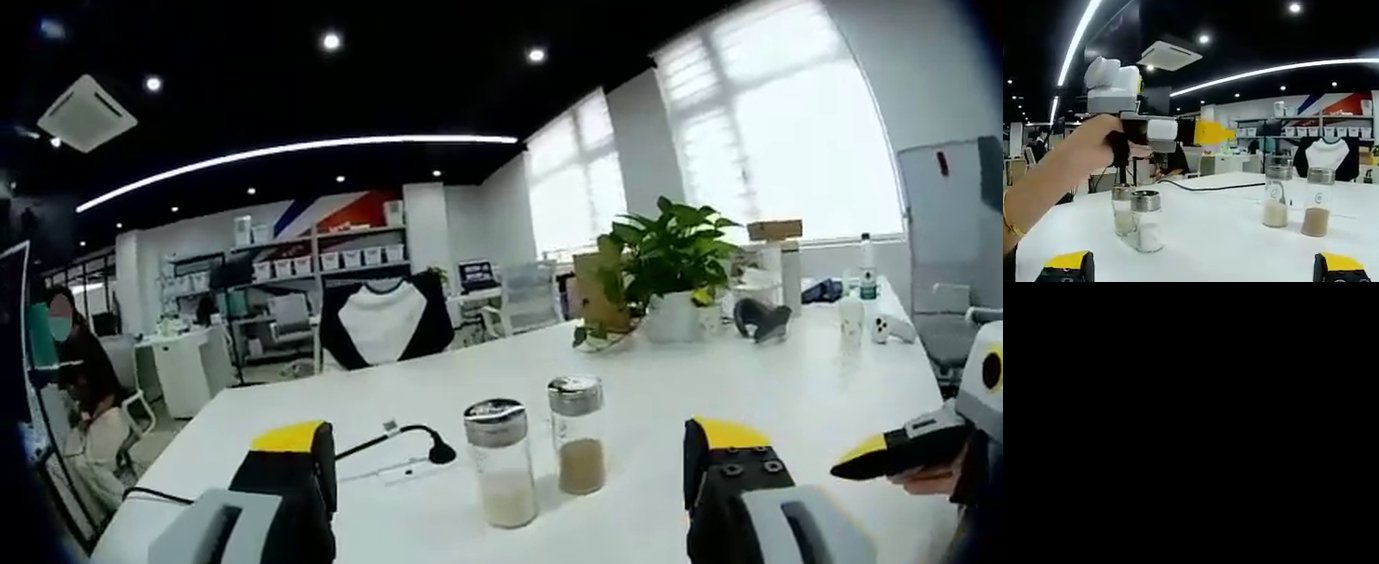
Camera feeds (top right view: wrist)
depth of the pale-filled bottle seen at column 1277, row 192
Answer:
From the viewpoint of this photo, the pale-filled bottle seen at column 1277, row 192 is 13.3 in away.
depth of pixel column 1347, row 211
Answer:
From the viewpoint of this photo, pixel column 1347, row 211 is 14.6 in away.
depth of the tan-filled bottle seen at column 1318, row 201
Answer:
From the viewpoint of this photo, the tan-filled bottle seen at column 1318, row 201 is 11.1 in away.
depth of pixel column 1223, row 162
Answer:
From the viewpoint of this photo, pixel column 1223, row 162 is 145.0 in away.
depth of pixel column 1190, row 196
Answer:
From the viewpoint of this photo, pixel column 1190, row 196 is 24.4 in away.
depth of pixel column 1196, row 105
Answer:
From the viewpoint of this photo, pixel column 1196, row 105 is 240.6 in away.
